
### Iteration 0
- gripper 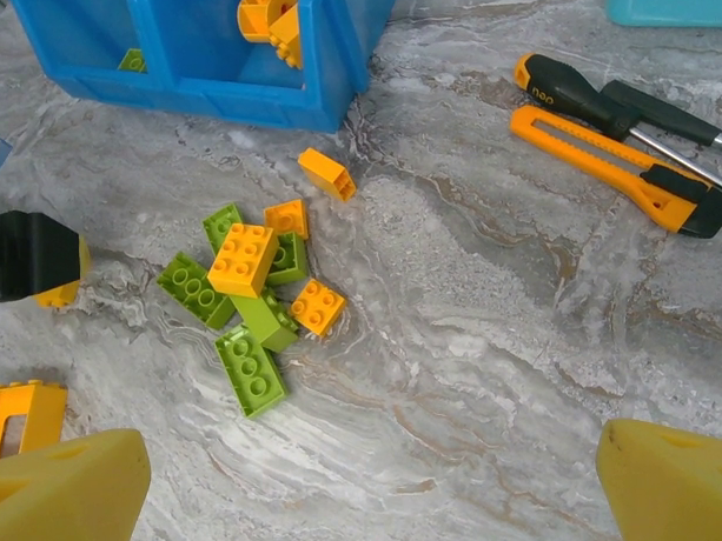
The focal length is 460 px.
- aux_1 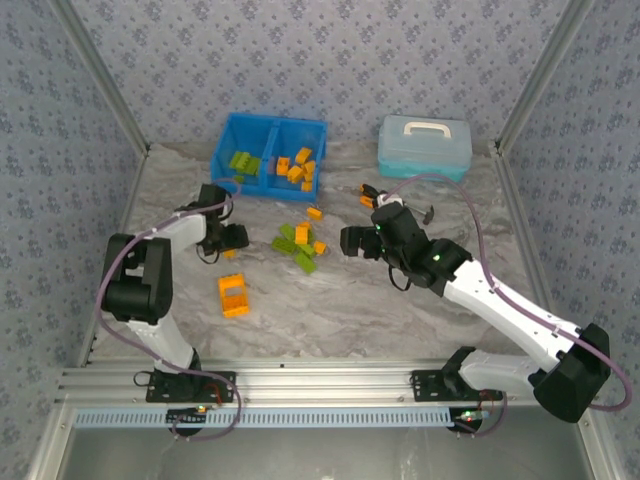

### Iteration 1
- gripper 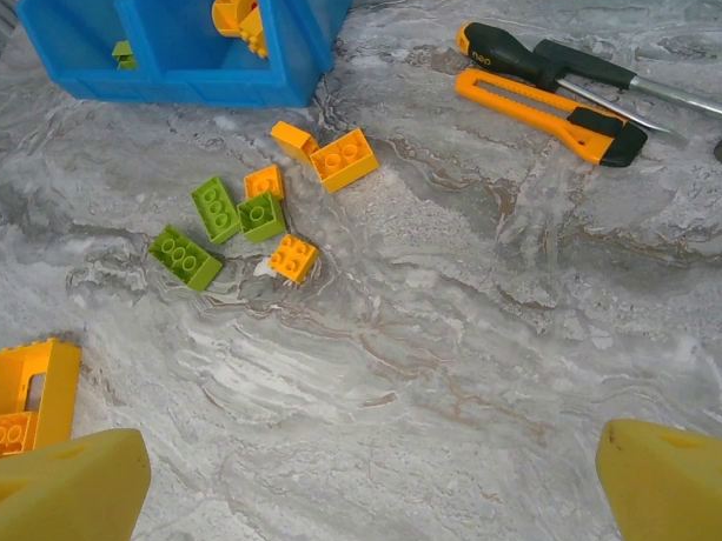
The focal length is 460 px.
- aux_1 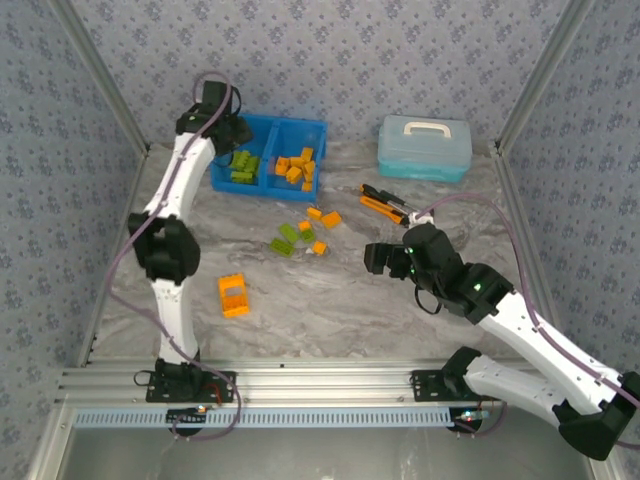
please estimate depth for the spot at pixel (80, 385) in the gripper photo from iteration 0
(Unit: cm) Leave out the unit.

36.9

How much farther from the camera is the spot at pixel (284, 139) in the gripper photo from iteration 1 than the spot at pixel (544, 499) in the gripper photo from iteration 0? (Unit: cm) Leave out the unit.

13.6

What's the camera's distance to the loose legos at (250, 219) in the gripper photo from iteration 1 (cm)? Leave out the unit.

39.3

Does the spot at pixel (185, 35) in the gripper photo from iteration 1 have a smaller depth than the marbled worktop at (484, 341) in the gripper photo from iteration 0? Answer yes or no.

No.

